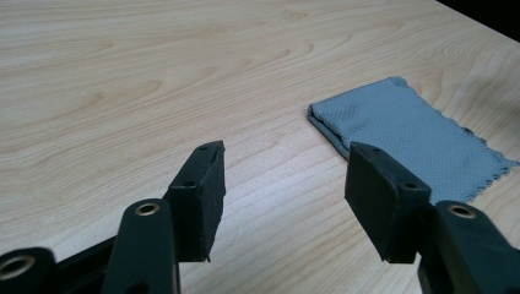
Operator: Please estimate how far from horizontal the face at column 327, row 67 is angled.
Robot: 0 degrees.
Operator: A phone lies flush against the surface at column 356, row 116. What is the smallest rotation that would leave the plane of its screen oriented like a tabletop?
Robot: 18 degrees.
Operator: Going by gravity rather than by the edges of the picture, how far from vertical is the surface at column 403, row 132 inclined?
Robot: 87 degrees.
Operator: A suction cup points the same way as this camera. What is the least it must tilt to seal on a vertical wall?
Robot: 49 degrees.
